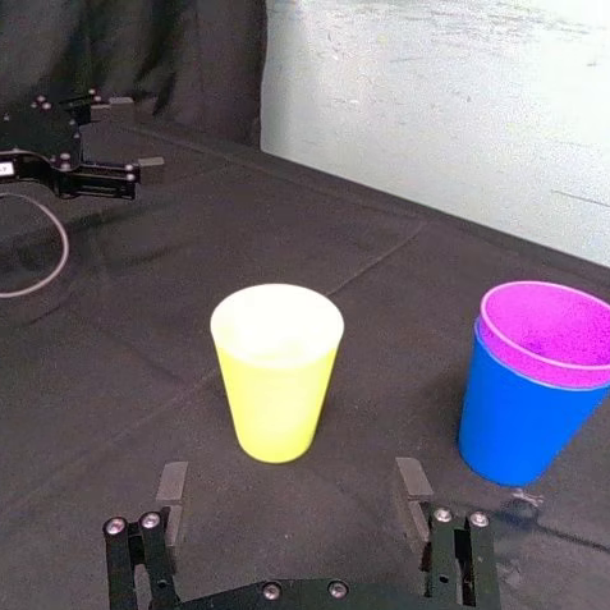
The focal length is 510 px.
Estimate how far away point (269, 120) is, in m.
1.010
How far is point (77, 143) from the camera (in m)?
0.348
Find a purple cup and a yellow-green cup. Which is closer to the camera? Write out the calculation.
Purple cup: pixel (554, 335), depth ≈ 25.8 cm
Yellow-green cup: pixel (278, 371), depth ≈ 21.9 cm
Compare the depths: 21.9 < 25.8
Closer to the camera: yellow-green cup
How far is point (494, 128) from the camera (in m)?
0.703
